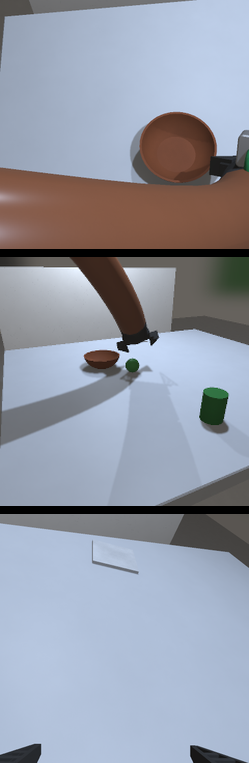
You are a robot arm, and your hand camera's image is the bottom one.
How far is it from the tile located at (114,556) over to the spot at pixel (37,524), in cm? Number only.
31.1

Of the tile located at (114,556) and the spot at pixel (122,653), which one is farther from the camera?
tile located at (114,556)

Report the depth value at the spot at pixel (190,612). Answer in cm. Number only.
30.0

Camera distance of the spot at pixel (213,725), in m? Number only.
0.187

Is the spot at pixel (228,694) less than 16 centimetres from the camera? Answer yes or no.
no

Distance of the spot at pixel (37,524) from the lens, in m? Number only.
0.518

